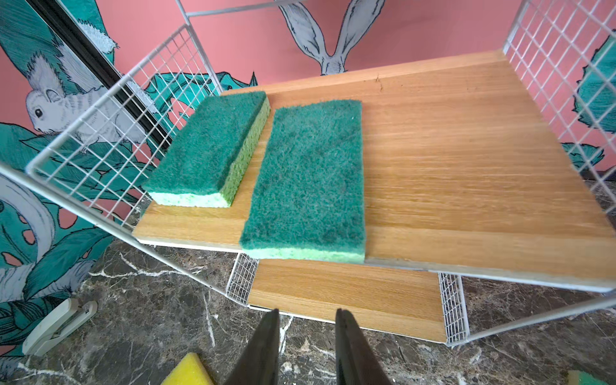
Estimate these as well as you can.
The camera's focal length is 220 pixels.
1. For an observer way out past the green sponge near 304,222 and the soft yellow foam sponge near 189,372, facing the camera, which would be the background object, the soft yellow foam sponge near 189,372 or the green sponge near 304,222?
the green sponge
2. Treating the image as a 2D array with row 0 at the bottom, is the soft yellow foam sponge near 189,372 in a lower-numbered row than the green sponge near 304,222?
yes
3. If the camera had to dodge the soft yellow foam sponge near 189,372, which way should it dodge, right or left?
right
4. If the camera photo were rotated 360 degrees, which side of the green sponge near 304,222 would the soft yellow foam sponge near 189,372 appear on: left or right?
left
